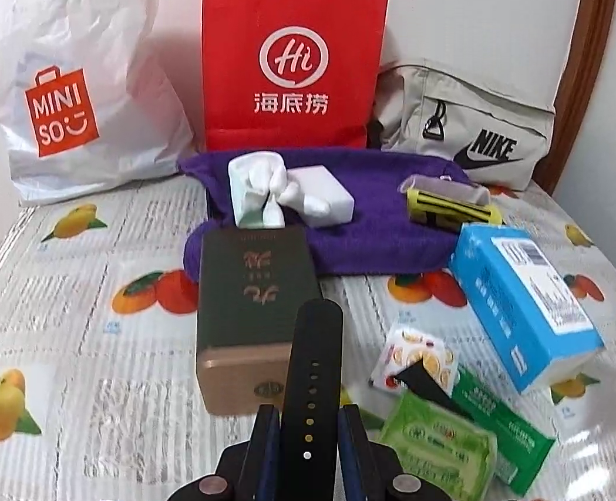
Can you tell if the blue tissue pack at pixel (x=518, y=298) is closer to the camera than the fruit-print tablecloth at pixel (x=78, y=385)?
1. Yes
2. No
2. No
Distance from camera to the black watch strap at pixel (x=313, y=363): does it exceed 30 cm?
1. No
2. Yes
1. No
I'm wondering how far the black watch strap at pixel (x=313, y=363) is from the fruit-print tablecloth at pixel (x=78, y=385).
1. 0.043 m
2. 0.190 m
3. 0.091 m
2. 0.190 m
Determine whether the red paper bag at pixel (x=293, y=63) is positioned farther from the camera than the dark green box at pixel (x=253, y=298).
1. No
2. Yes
2. Yes
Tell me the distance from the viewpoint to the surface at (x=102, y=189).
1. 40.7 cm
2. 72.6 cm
1. 40.7 cm
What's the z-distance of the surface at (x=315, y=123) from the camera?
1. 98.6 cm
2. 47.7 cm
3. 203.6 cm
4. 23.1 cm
2. 47.7 cm
